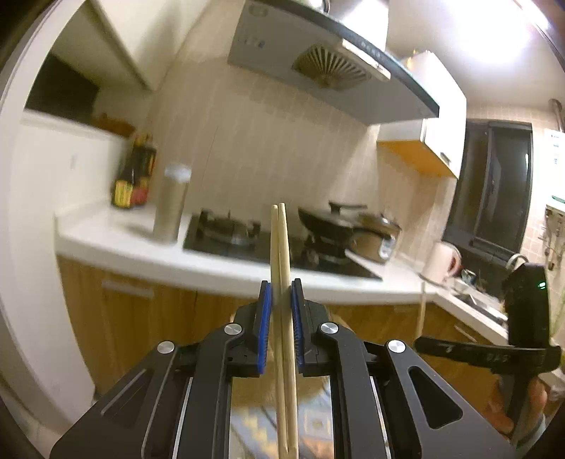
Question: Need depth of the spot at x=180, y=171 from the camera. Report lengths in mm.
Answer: Around 462 mm

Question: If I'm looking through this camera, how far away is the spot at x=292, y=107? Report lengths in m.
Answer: Around 0.962 m

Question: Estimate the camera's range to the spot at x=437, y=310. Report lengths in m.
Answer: Around 0.813 m

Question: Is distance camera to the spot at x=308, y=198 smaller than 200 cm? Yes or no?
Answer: Yes

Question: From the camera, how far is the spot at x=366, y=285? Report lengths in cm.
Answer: Around 67.7 cm

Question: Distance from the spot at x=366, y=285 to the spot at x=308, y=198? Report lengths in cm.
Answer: Around 60.2 cm

